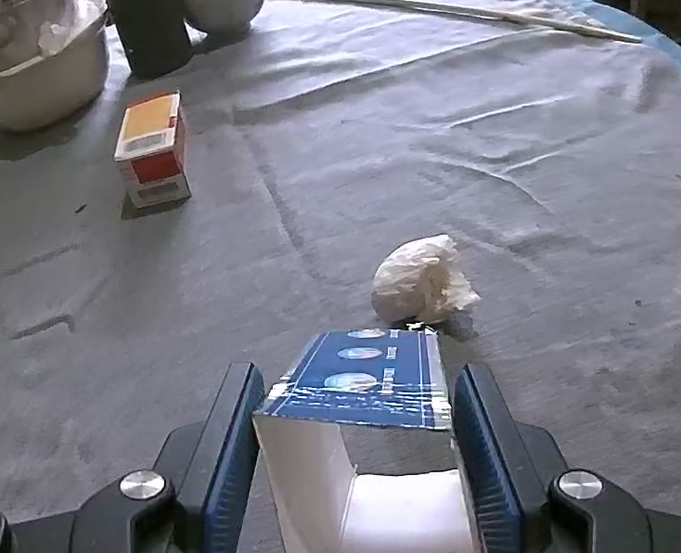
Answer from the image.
**The point at 600,152 from the point at 170,91, distance in cm? Just the number.**
40.1

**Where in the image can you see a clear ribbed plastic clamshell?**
Not visible

**Which is closer: the point at 23,415, the long stick near 447,8?**
point at 23,415

**What is the true 3D distance from the point at 622,226 to the crumpled white tissue near 419,282 in cm? Just the number.**
14.9

